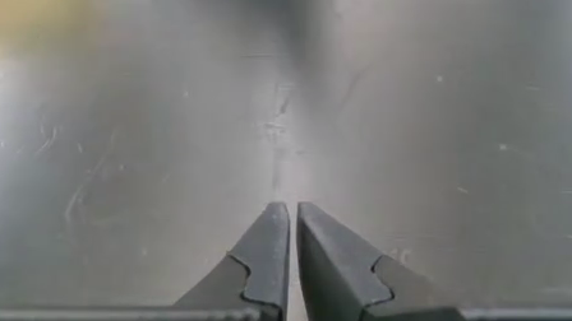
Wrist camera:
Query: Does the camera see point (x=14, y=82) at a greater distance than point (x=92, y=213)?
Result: yep
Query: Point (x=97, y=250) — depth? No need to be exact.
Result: The depth of point (x=97, y=250) is 7 inches.
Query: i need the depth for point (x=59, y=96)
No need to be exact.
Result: The camera is separated from point (x=59, y=96) by 9 inches.
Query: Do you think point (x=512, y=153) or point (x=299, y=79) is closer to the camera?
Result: Between point (x=512, y=153) and point (x=299, y=79), the lens is nearest to point (x=512, y=153).
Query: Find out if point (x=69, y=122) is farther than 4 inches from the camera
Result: yep
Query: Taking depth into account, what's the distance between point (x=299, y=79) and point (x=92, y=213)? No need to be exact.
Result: Going straight from point (x=299, y=79) to point (x=92, y=213) covers 5 inches.
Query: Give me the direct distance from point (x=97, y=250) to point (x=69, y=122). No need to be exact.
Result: The Euclidean distance from point (x=97, y=250) to point (x=69, y=122) measures 3 inches.
